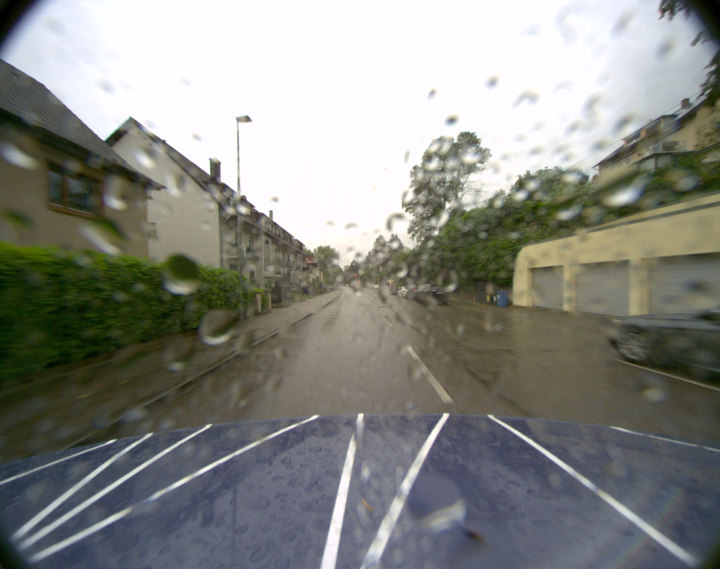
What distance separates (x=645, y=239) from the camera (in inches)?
356

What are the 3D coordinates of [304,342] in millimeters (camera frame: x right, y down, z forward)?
(-1699, 1637, 7527)

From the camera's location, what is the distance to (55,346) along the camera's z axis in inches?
169

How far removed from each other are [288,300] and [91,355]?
1606cm

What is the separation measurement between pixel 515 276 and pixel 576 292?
416 cm

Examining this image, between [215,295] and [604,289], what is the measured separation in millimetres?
15535

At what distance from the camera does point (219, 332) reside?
8.82 metres

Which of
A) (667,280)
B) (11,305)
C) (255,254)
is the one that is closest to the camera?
(11,305)

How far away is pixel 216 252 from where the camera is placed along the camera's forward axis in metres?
17.7

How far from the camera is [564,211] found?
52.7 feet

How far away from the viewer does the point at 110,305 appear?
16.8 ft

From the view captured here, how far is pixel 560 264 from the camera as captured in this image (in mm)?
12685

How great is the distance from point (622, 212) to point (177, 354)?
23311 millimetres

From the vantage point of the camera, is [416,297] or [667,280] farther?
[416,297]

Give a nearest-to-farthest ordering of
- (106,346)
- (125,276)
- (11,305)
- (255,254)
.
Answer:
(11,305)
(106,346)
(125,276)
(255,254)

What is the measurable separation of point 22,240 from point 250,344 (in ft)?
24.2

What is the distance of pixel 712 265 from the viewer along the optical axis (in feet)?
25.0

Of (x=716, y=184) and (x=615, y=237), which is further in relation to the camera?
(x=716, y=184)

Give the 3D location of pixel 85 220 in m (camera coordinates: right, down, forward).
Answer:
(-9.83, -2.39, 9.03)

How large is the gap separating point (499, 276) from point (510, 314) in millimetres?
4235

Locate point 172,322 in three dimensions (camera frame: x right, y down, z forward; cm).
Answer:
(-509, 95, 682)

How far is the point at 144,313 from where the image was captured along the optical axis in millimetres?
5975

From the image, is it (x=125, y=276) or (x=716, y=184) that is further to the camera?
(x=716, y=184)
